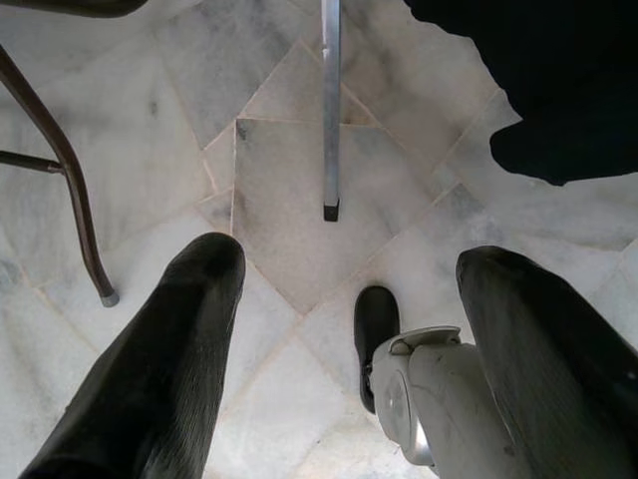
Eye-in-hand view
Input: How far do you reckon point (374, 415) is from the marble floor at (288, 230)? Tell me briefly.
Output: They're about 318 mm apart.
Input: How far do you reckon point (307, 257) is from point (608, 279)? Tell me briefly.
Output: They're about 468 mm apart.
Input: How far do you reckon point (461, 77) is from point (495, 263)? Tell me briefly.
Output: They're about 643 mm apart.
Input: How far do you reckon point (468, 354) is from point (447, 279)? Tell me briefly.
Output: They're about 397 mm apart.
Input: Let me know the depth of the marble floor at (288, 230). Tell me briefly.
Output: That's 648 mm.
